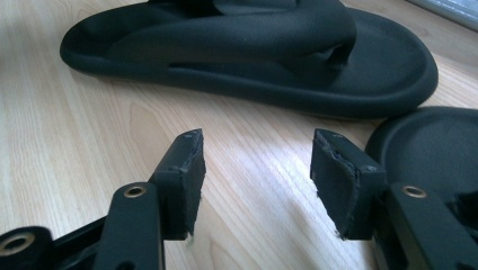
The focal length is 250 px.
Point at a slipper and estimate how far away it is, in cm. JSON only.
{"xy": [221, 42], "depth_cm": 14.6}
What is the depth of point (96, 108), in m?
0.204
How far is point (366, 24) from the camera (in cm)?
17.9
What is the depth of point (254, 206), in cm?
14.7
